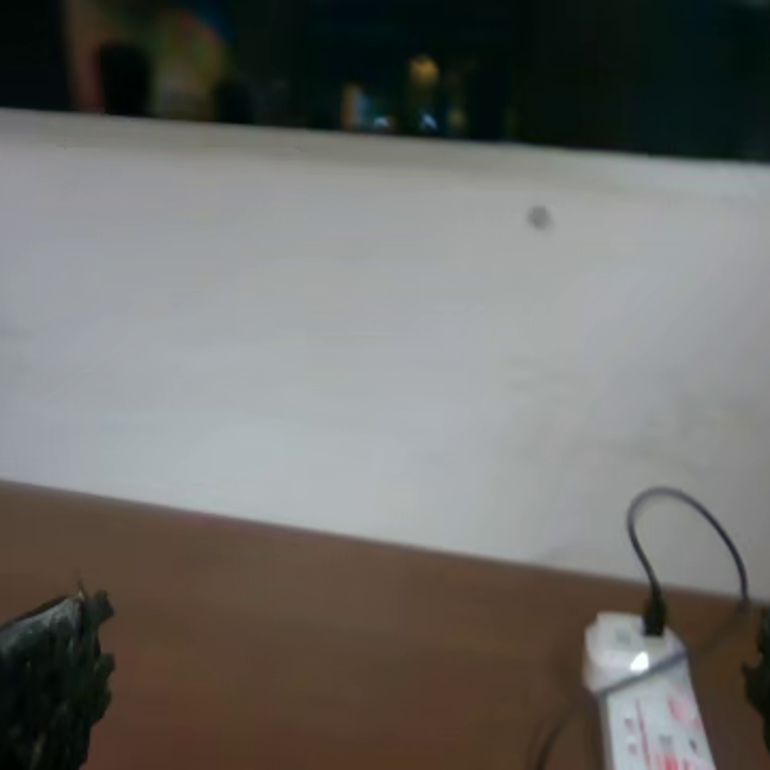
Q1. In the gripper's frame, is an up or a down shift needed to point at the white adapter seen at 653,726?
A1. down

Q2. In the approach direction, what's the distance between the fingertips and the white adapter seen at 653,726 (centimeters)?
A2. 24.7

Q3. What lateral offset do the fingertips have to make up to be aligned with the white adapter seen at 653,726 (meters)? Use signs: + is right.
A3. +0.140

